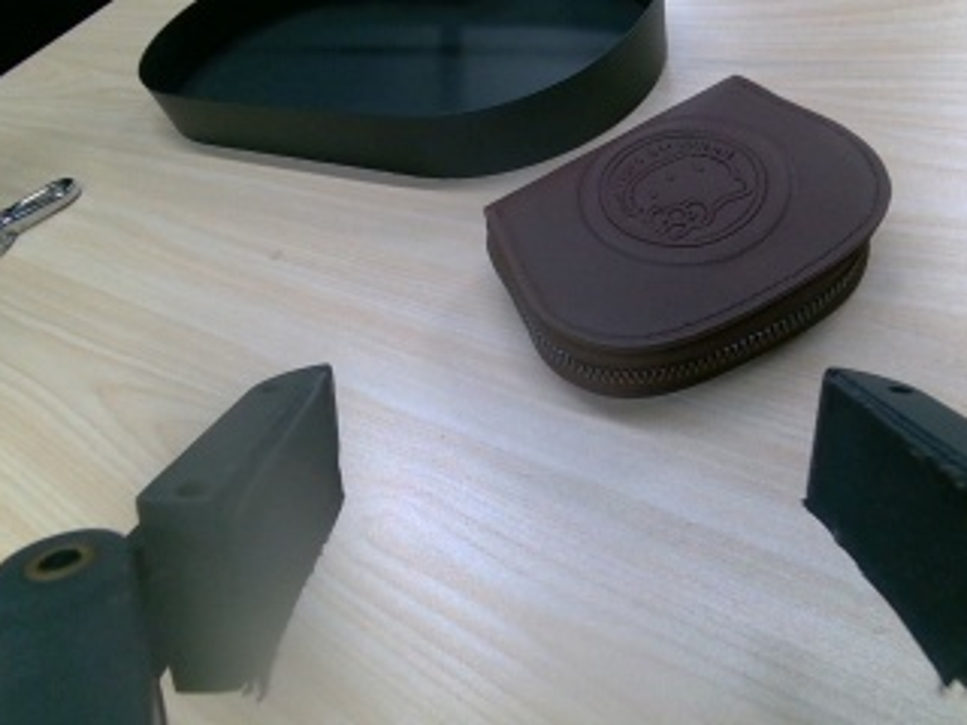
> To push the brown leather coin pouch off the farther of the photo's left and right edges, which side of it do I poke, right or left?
right
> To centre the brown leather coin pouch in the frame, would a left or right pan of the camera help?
right
